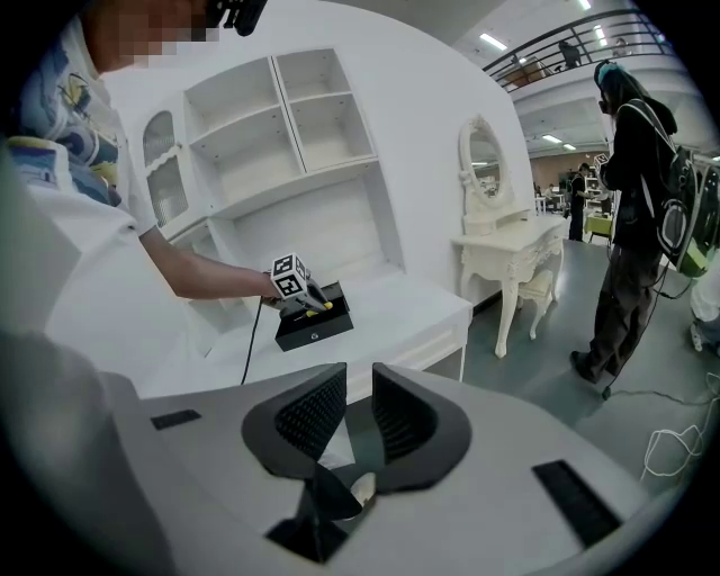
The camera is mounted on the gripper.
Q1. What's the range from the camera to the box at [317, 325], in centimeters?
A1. 46.6 cm.

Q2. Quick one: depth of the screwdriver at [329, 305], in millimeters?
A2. Roughly 503 mm.

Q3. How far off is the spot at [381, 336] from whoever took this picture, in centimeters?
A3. I'd say 43.3 cm.

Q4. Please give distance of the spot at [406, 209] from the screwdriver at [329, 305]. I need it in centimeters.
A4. Somewhere around 72.2 cm.

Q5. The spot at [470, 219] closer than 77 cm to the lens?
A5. no

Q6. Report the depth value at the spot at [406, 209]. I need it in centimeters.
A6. I'd say 90.8 cm.

